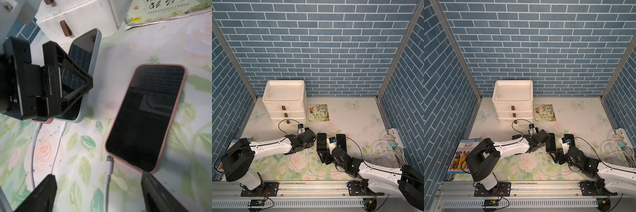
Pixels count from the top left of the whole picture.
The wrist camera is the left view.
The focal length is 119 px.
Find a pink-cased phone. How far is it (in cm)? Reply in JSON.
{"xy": [146, 117], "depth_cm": 16.7}
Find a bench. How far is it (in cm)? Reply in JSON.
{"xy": [126, 51], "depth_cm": 24.8}
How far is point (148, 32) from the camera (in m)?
0.241
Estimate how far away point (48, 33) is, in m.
0.375
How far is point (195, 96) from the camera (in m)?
0.156
